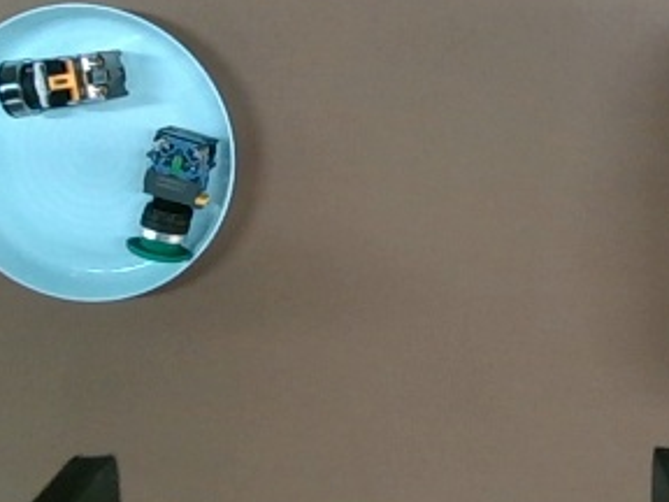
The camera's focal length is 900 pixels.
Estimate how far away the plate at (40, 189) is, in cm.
55.8
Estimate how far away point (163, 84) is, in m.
0.556
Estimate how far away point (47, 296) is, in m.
0.579
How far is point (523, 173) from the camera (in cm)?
56.4
